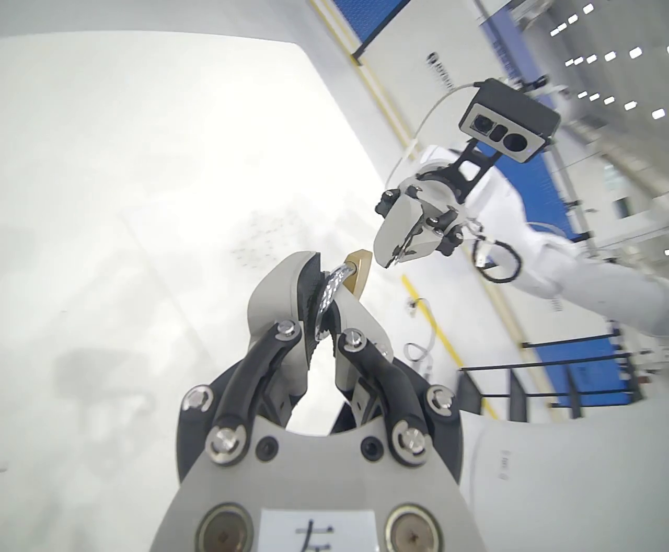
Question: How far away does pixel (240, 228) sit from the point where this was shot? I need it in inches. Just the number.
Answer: 13.2

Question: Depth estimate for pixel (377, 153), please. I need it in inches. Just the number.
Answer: 90.6

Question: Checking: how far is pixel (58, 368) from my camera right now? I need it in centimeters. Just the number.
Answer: 18.7

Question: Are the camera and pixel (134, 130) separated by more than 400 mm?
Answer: No

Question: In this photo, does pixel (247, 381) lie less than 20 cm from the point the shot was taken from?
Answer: Yes

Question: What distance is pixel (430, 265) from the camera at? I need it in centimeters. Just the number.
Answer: 236.8

